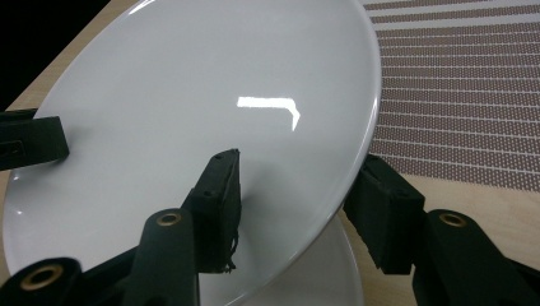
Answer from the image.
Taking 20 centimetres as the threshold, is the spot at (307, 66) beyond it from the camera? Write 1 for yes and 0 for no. 0
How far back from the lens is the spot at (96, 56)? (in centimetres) I'd say 18.5 centimetres.
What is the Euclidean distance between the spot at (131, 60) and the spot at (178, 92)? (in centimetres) I'd say 4.9 centimetres.
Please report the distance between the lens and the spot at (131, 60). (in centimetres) Its depth is about 18.0 centimetres.
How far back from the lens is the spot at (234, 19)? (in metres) Estimated at 0.161 metres.
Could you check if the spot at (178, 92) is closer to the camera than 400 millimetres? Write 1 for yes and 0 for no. 1
